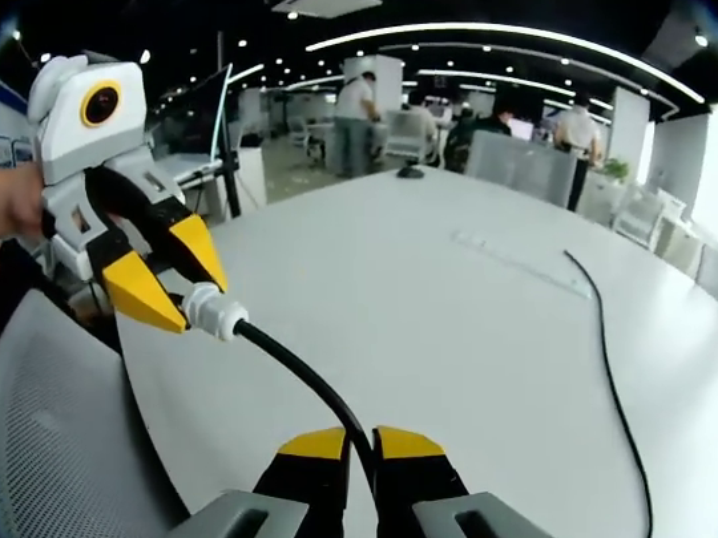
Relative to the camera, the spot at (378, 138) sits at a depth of 3282 mm.
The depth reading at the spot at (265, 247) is 501 mm.
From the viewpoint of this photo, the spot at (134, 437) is 181 mm away.
